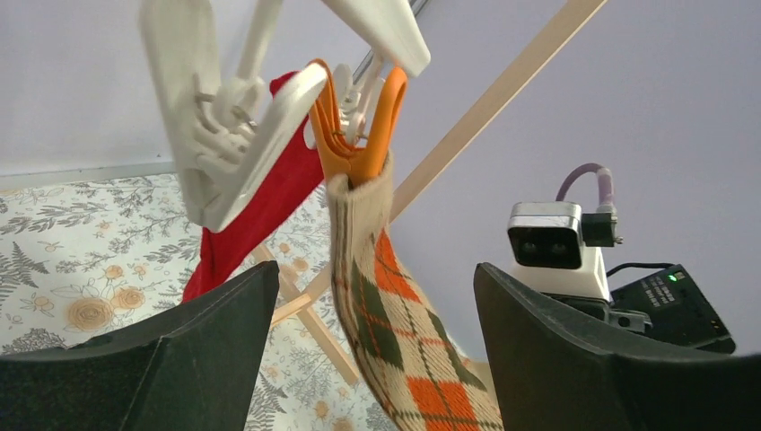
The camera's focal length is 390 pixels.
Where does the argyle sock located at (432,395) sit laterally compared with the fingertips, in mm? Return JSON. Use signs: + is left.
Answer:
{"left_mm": -23}
